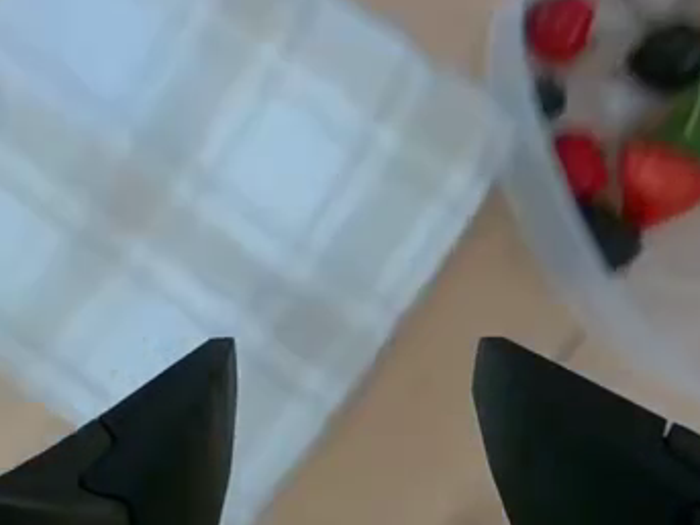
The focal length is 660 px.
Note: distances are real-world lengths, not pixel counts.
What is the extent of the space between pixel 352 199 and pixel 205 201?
0.160ft

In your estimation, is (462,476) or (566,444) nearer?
(566,444)

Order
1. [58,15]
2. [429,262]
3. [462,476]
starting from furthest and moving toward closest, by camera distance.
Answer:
[462,476] > [429,262] > [58,15]

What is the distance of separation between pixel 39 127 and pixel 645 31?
0.225 m

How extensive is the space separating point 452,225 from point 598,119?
7.9 cm

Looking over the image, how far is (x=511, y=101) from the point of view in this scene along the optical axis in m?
0.237

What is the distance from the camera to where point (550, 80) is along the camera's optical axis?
0.801ft

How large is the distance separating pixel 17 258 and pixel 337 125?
114 mm

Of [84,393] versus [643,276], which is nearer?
[84,393]

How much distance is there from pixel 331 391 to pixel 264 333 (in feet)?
0.132

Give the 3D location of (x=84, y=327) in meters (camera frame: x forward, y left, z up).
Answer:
(0.213, 0.089, -0.022)

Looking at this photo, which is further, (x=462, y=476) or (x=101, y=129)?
(x=462, y=476)

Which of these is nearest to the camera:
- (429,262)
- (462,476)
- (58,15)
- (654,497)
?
(654,497)

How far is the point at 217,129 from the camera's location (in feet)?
0.705

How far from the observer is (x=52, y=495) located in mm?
56

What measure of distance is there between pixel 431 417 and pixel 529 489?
16.9 centimetres

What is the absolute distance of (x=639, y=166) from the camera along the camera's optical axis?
0.745ft

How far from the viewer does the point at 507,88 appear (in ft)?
0.785

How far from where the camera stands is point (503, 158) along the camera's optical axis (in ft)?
0.729

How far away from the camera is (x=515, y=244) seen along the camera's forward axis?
0.853 ft

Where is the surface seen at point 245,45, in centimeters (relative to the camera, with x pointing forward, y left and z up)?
(21.5, 3.5, 7.1)

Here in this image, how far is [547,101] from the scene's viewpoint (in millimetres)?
242

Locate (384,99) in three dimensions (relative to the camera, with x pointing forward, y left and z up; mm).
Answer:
(220, -11, 54)
